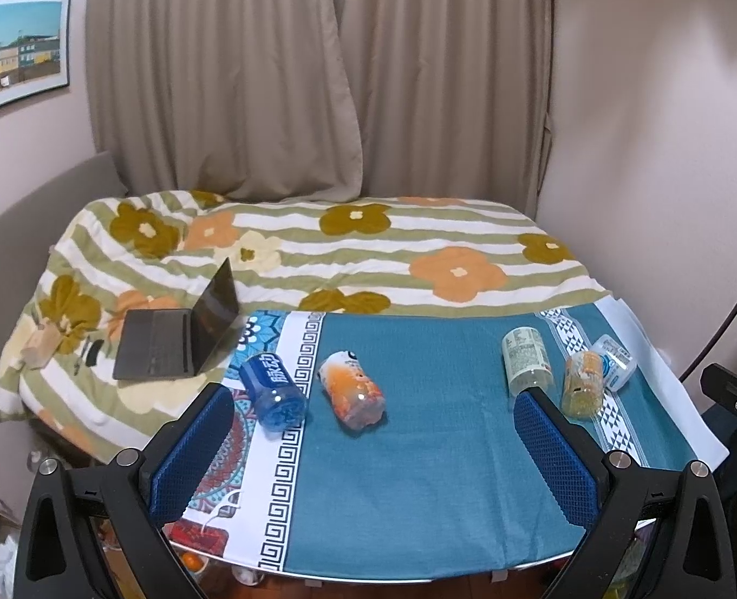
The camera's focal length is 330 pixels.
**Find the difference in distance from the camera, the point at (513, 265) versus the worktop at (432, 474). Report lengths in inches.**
26.3 inches

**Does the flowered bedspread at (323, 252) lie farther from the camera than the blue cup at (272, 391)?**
yes

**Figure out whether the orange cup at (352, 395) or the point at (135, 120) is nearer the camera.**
the orange cup at (352, 395)

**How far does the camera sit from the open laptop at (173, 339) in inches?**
29.6 inches

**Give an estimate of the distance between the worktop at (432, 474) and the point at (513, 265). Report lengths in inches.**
32.8 inches

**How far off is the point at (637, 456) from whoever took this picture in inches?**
12.0 inches

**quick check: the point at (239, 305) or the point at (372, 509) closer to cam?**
the point at (372, 509)

